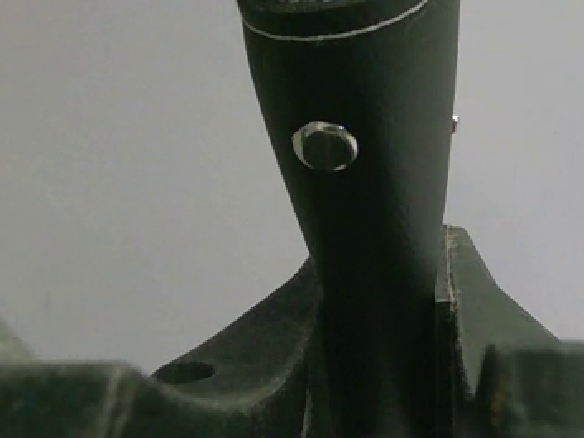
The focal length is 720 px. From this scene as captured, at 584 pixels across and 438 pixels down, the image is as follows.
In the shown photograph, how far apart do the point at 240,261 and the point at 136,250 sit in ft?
0.316

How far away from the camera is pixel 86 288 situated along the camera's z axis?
2.411 ft

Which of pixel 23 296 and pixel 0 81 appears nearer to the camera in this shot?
pixel 0 81

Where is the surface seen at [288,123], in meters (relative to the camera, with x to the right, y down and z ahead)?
(0.000, -0.011, 0.081)

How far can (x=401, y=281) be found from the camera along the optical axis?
0.097 metres

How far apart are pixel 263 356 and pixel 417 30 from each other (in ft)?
0.129

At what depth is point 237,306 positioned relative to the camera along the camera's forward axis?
28.90 inches

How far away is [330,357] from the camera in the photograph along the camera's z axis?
83 mm

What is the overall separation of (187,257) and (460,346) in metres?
0.648

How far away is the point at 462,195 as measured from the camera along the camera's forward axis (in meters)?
0.650

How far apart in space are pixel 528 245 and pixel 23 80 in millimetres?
480

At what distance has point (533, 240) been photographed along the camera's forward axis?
0.661 meters

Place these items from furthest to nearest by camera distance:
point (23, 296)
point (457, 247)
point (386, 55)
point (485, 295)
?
point (23, 296)
point (457, 247)
point (485, 295)
point (386, 55)

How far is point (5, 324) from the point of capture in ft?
2.438

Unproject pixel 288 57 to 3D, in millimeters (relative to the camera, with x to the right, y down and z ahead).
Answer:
(0, -17, 73)

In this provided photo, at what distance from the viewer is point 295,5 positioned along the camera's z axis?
0.070 m

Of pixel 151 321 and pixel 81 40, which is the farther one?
pixel 151 321

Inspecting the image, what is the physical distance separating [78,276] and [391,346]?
26.02 inches

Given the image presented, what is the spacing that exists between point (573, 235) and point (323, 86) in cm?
64.0

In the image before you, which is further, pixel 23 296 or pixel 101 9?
pixel 23 296

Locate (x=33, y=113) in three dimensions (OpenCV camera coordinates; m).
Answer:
(-0.224, -0.096, 0.684)

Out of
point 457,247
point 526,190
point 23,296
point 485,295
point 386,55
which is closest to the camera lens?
point 386,55

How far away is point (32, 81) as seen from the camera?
2.214 feet
